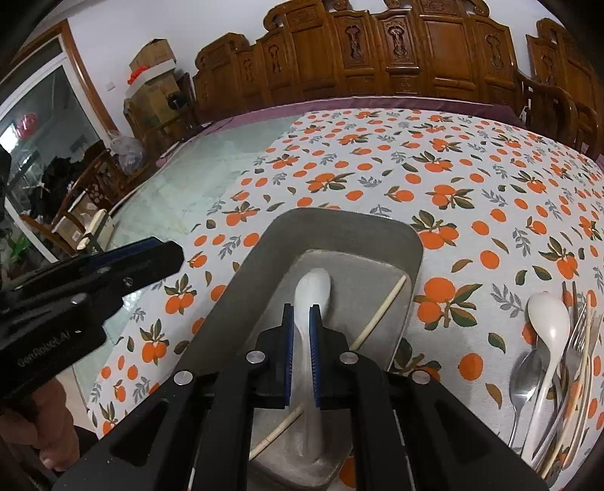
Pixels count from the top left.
- distance camera the spot at <308, 295>
In mm, please. Roughly is fine. Write numbers in words.
- one hundred seventy-eight millimetres
- Which of the spot at <105, 228> and the spot at <360, 366> is the camera farther from?
- the spot at <105, 228>
- Is the spot at <247, 292> nearer the camera than the spot at <317, 324>, or is it the reverse?
- the spot at <317, 324>
- What's the depth to the spot at <191, 358> in mm? Roughly is fine. Write numbers in words.
- one hundred thirty-nine millimetres
- What's the depth to the spot at <256, 168> in mm? Roughly is fine. Write numbers in words.
- three hundred ninety-six millimetres
- How far off is the spot at <256, 168> from the spot at <308, 295> in mm? Roughly is fine. Write numbers in words.
- three hundred millimetres
- dist the spot at <360, 366> to the spot at <191, 358> in mm? Roughly is fine. Write numbers in words.
- one hundred twenty-three millimetres
- Roughly how far is the spot at <247, 292> from the spot at <317, 324> in the actual scene in mm? Roughly is fine. Write numbers in words.
- ninety-two millimetres
